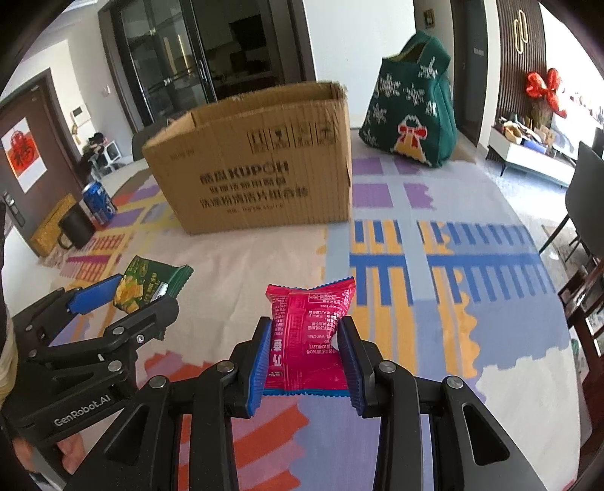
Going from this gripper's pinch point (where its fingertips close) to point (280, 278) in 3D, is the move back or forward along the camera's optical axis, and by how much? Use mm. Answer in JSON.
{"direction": "forward", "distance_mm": 113}

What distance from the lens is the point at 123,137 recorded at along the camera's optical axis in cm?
137.3

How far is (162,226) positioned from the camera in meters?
0.347

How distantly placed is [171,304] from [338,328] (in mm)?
103

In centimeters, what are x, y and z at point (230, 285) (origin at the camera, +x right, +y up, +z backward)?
(-8.2, -2.8, -24.5)

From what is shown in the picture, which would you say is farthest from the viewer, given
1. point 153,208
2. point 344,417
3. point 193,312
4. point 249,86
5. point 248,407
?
point 249,86

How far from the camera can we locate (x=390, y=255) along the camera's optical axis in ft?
0.788

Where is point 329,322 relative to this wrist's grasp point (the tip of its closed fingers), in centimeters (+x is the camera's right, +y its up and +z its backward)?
(1.1, 0.5, 1.6)

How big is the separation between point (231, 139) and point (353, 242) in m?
0.170

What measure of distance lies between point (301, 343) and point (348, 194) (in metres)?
0.186

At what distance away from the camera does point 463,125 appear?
226.3 cm

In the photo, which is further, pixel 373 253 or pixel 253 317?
pixel 373 253

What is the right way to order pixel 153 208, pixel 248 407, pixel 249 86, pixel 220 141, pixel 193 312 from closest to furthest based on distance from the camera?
pixel 248 407 < pixel 220 141 < pixel 193 312 < pixel 153 208 < pixel 249 86

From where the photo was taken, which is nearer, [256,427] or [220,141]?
[256,427]

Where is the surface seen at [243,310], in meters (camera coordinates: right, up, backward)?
(-0.062, -0.050, -0.222)

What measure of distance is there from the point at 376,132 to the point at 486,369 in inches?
15.53

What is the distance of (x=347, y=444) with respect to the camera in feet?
0.435

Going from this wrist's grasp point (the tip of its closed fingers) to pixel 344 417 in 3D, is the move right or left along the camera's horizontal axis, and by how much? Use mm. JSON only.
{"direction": "right", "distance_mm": 29}

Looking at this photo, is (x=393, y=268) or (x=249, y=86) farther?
(x=249, y=86)

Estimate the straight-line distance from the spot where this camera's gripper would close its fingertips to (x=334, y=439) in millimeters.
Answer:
102

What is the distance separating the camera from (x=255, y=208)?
266mm

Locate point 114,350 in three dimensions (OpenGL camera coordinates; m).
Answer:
(-0.090, -0.042, -0.075)

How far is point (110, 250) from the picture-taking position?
340 millimetres

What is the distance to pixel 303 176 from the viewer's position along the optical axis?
0.228 meters

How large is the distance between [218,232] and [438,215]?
0.301 metres

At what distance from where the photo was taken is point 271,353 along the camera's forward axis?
0.106m

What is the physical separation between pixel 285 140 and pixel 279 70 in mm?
1577
